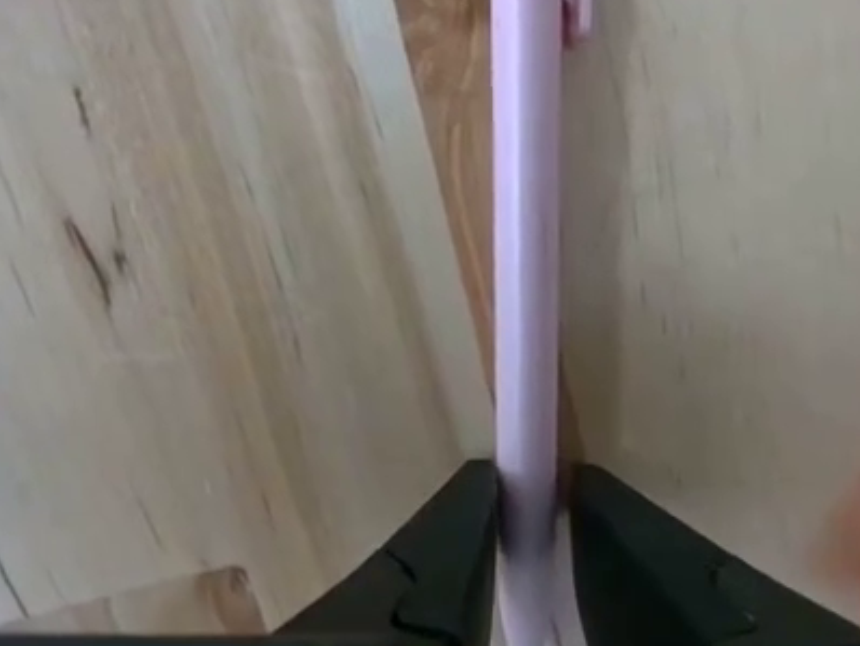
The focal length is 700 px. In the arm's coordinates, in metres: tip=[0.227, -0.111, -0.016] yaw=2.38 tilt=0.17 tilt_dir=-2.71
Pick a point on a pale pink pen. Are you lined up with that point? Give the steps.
Pale pink pen: at (530, 266)
Spot straight below the gripper: (544, 498)
Offset right in the image ≈ -0.004 m
Offset up in the image ≈ 0.036 m
Image right, in the arm's axes = (cos(yaw), sin(yaw)) = (cos(2.38), sin(2.38)) = (-0.724, 0.690)
Image up, in the arm's axes = (-sin(yaw), cos(yaw)) = (-0.690, -0.724)
Move = offset right × image right + offset up × image up = -0.004 × (-0.724, 0.690) + 0.036 × (-0.690, -0.724) = (-0.022, -0.029) m
Goal = tip + move = (0.227, -0.111) + (-0.022, -0.029) = (0.205, -0.140) m
Distance to move = √((-0.022)² + (-0.029)²) = 0.036 m
Lined up (within 0.02 m)? 0.036 ≥ 0.02, so no
